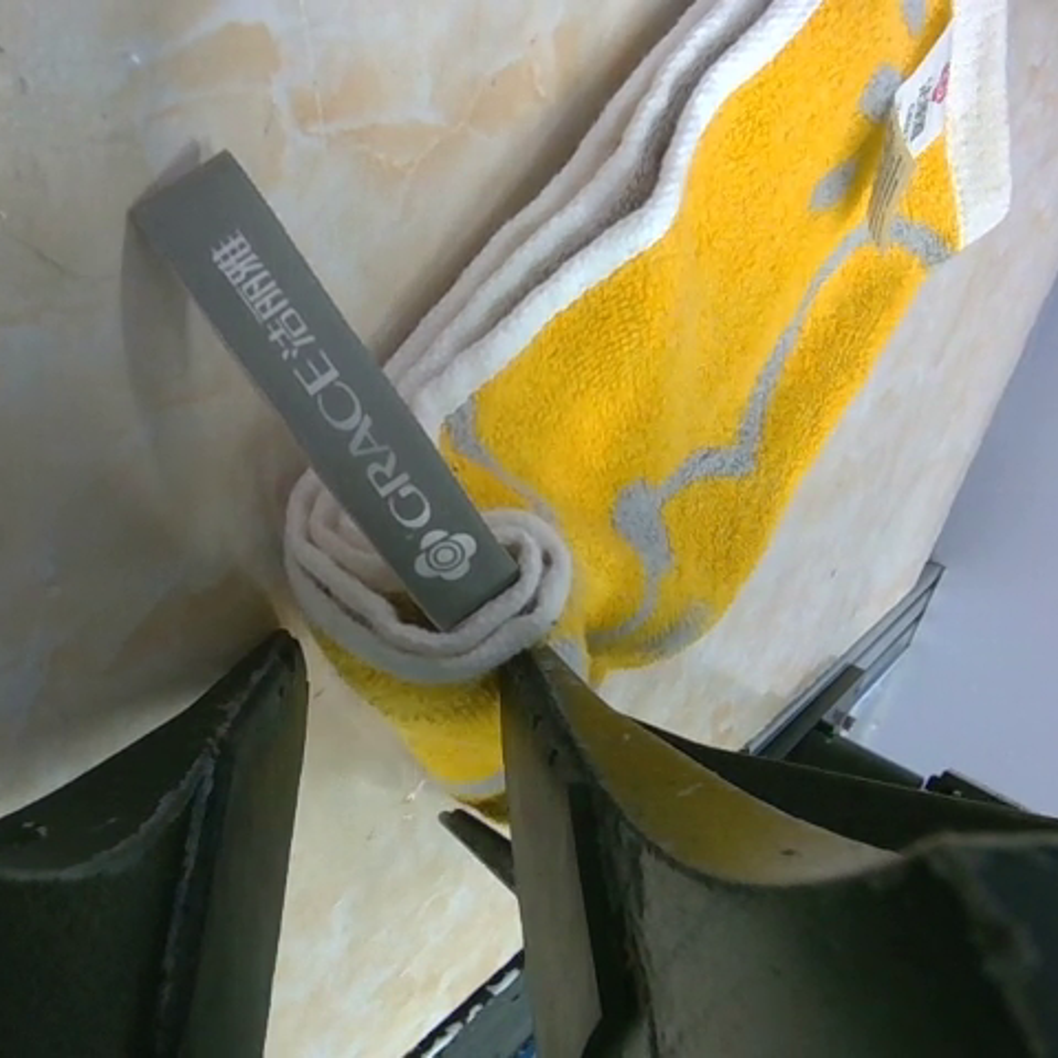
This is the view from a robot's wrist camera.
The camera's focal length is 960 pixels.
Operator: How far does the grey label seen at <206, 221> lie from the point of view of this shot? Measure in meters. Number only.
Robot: 0.103
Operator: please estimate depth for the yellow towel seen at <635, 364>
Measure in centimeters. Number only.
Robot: 17.2
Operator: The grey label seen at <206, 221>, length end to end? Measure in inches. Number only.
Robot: 2.5
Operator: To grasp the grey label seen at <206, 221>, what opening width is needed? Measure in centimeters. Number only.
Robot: 1.2
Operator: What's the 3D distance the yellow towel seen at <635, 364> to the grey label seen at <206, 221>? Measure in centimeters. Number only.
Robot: 9.4
